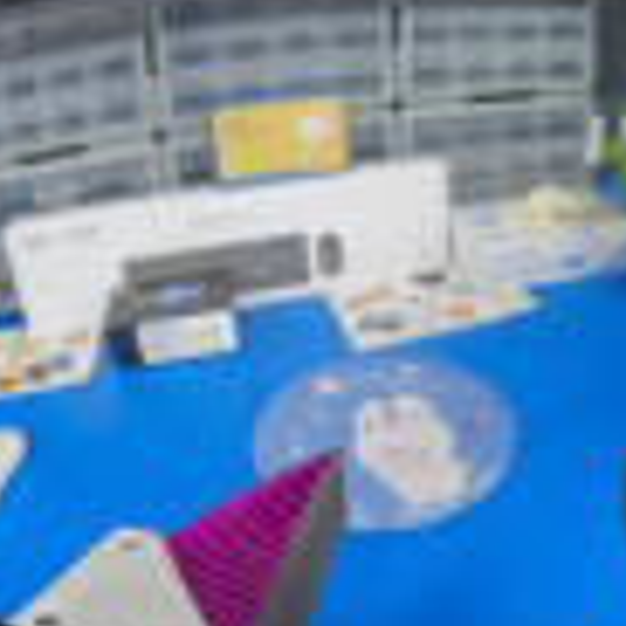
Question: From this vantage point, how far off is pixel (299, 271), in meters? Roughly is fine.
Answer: 0.70 meters.

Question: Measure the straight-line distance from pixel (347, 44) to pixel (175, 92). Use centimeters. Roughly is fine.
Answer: 21 centimeters.

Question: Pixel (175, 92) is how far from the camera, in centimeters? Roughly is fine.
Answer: 65 centimeters.

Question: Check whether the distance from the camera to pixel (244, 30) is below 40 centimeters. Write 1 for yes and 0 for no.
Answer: 0

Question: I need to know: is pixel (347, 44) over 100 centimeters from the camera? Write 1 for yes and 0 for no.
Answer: 0

